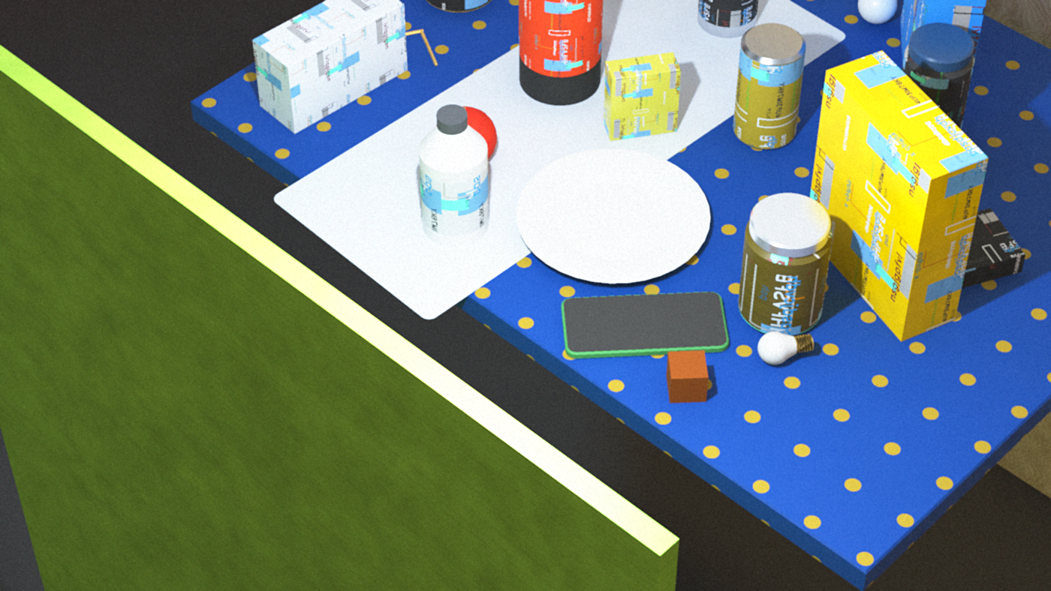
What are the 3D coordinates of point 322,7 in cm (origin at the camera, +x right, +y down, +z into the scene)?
(-21.4, -30.4, 227.7)

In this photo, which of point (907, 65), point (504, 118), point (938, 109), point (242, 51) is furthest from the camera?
point (242, 51)

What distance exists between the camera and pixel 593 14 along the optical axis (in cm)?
223.6

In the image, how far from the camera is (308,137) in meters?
2.272

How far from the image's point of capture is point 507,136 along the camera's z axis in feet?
7.454

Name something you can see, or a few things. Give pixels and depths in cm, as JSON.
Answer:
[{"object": "can", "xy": [769, 85], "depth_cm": 219.0}, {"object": "jar", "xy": [784, 264], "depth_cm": 199.7}]

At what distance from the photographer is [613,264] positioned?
2.129 metres

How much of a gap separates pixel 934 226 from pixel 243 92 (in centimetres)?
77.8

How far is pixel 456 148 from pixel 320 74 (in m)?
0.241

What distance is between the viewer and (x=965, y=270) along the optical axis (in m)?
2.039

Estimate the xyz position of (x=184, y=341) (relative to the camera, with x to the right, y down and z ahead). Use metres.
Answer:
(-0.296, 0.040, 1.879)

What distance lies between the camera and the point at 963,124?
2.285 metres

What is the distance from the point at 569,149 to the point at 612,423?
74.4 centimetres

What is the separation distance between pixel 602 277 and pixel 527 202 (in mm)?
129

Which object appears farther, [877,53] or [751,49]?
[751,49]

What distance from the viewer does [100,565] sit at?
238.4 cm

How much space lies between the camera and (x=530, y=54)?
2.273 m

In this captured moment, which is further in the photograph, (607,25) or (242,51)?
(242,51)
